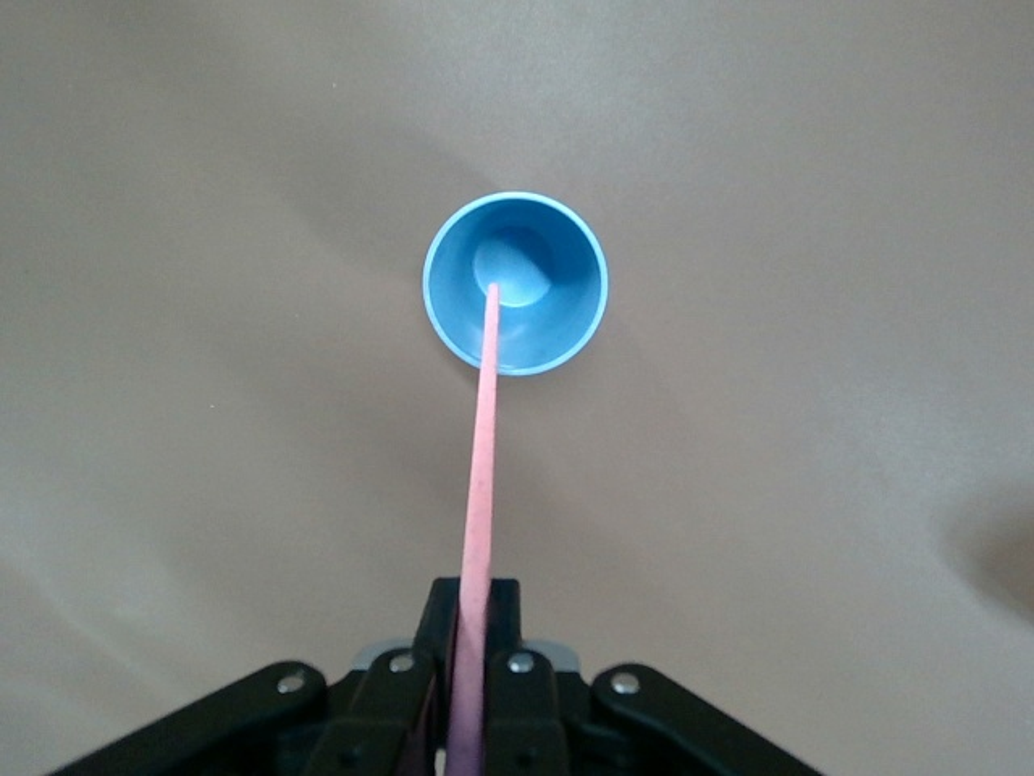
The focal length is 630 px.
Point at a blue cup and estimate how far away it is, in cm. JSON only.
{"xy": [522, 241], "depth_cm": 34.3}
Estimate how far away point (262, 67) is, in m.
0.334
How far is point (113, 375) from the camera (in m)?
0.380
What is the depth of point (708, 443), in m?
0.398
